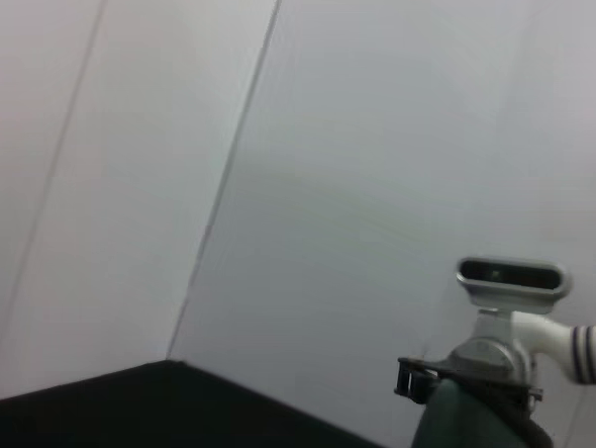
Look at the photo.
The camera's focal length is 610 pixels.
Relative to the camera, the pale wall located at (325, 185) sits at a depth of 96.1 cm.
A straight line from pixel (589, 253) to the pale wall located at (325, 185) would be 39.1 cm long.
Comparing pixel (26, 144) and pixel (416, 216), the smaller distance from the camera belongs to pixel (26, 144).
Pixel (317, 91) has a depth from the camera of 97.3 cm.
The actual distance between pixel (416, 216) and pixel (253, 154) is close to 27.4 cm.
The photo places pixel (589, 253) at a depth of 89.1 cm.
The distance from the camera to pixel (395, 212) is 94.2 cm.
